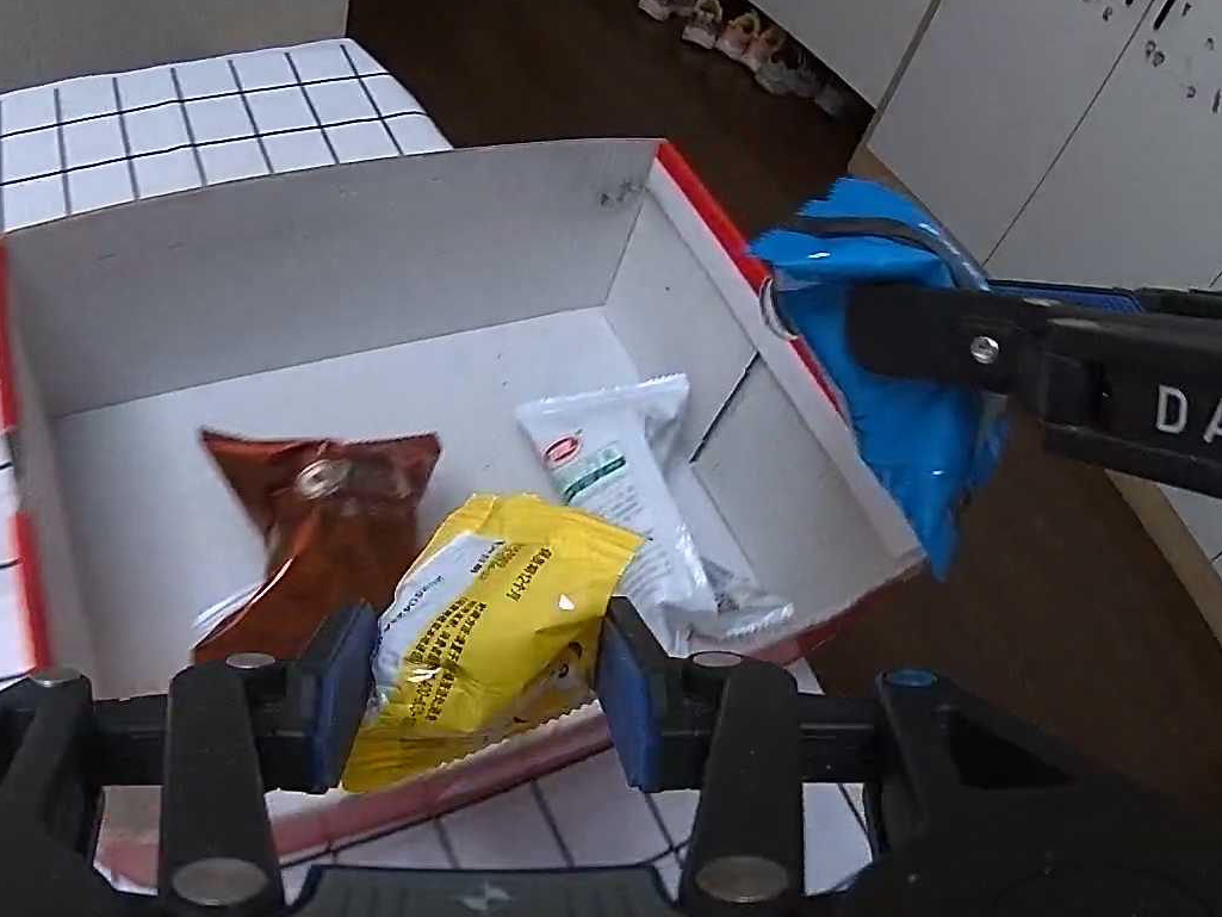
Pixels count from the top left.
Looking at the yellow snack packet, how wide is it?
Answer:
34 mm
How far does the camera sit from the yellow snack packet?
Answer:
128 mm
